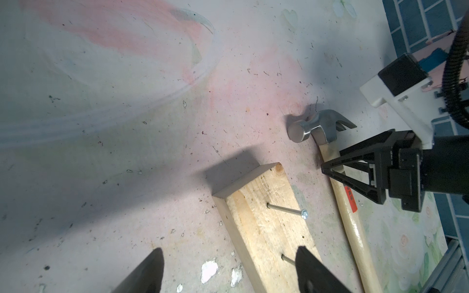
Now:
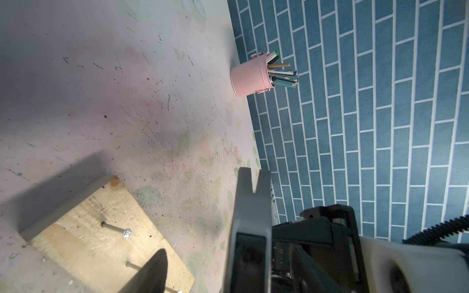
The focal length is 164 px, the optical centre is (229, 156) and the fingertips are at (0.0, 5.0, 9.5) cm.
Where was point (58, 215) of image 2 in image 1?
[240, 184]
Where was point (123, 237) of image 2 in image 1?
[281, 226]
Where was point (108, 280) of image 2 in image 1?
[267, 264]
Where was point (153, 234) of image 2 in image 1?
[305, 236]
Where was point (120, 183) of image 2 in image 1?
[282, 170]
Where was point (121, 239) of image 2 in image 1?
[279, 227]
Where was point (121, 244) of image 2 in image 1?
[279, 232]
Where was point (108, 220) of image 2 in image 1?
[271, 203]
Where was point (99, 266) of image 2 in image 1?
[261, 245]
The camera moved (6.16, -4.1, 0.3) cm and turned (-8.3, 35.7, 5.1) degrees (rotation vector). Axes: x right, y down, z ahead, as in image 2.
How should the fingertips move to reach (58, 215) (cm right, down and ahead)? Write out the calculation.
Same point in image 1: (240, 184)
Lens distortion: small
With the camera's turn undone = (240, 184) rotated by (8.3, -35.7, -5.1) degrees = (130, 166)
Shift in x = 130 - 58 = 72 px
Pixels from centre = 130 - 229 = -99 px
Depth = (focal length * move right - pixels from centre * move ahead) / shift = (164 * 6.16 - (-99) * 0.3) / 72 = (1010.24 - (-29.7)) / 72 = 1039.94 / 72 = 14.4 cm
Right of the camera ≈ -15.0 cm
Down from the camera ≈ 4.7 cm
Offset = (right, down, depth) - fingertips = (-15.0, 4.7, 14.4) - (0.0, 5.0, 9.5) = (-15.0, -0.3, 4.9) cm
Between the fingers? no
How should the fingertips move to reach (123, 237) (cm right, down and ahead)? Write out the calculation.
Same point in image 1: (281, 226)
Lens distortion: small
With the camera's turn undone = (281, 226) rotated by (8.3, -35.7, -5.1) degrees = (180, 198)
Shift in x = 180 - 123 = 57 px
Pixels from centre = 180 - 229 = -49 px
Depth = (focal length * move right - pixels from centre * move ahead) / shift = (164 * 6.16 - (-49) * 0.3) / 57 = (1010.24 - (-14.7)) / 57 = 1024.94 / 57 = 18.0 cm
Right of the camera ≈ -11.6 cm
Down from the camera ≈ 8.2 cm
Offset = (right, down, depth) - fingertips = (-11.6, 8.2, 18.0) - (0.0, 5.0, 9.5) = (-11.6, 3.2, 8.5) cm
Between the fingers? no
